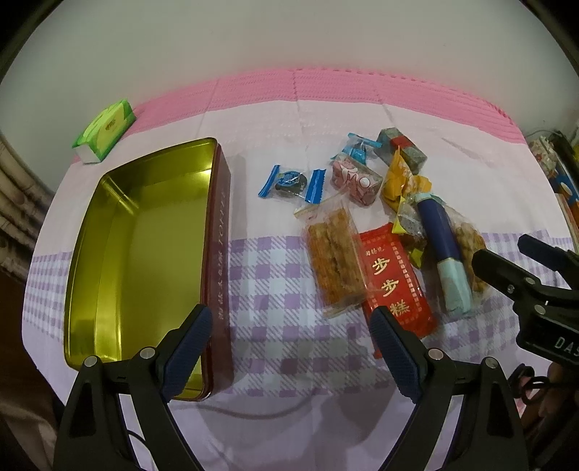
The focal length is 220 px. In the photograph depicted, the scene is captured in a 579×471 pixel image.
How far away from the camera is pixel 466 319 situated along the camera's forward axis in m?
0.159

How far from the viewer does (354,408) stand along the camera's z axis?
13.9cm

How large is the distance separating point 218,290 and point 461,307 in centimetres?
19.2

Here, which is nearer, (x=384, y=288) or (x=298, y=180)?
(x=384, y=288)

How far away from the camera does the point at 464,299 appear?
13.7 centimetres

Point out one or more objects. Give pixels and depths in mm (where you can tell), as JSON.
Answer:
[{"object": "red packet", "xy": [393, 283], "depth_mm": 171}, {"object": "green tissue pack", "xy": [105, 132]}]

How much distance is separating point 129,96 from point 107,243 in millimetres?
421

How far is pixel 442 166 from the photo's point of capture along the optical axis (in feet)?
0.782

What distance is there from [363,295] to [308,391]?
0.291ft

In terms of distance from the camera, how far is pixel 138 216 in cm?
22.8

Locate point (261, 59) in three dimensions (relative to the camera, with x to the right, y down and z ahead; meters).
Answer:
(-0.061, -0.379, 0.338)

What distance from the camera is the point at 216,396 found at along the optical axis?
5.84 inches

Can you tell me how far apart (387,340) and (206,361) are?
10.6 cm

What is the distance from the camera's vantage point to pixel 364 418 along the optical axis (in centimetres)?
13.5

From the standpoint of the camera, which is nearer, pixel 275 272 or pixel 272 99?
pixel 275 272

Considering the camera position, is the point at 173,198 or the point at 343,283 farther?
the point at 173,198

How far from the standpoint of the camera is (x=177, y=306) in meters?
0.183

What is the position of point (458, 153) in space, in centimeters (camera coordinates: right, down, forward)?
(25.9, -14.1, 25.1)
